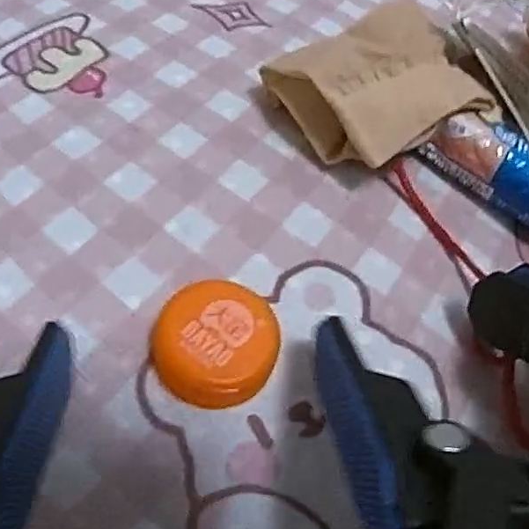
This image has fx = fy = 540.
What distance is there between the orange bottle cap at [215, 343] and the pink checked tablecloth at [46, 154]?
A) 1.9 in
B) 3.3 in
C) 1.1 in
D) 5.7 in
B)
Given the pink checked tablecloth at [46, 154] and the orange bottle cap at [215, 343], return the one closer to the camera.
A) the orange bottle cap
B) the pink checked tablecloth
A)
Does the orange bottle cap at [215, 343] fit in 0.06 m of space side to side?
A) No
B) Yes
B)
